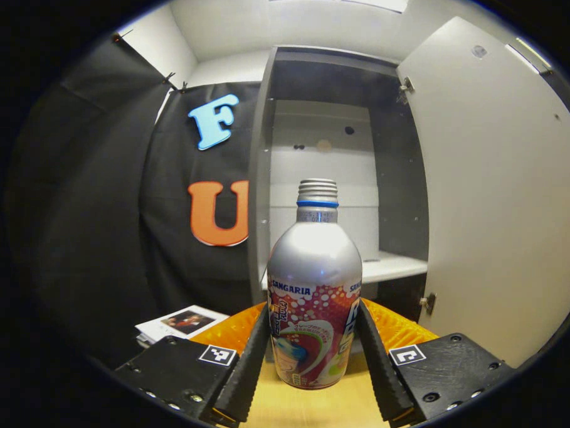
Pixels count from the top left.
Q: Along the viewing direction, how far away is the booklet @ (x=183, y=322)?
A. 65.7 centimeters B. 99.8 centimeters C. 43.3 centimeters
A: C
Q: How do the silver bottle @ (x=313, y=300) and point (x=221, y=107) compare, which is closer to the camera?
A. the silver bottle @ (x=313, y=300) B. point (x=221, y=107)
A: A
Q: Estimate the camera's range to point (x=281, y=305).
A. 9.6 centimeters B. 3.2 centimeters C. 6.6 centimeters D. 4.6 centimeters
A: A
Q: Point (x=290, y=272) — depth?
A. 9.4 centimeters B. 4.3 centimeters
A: A
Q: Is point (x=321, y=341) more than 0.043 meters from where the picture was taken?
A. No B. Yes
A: B
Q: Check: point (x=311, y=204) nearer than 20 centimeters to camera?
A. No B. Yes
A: B
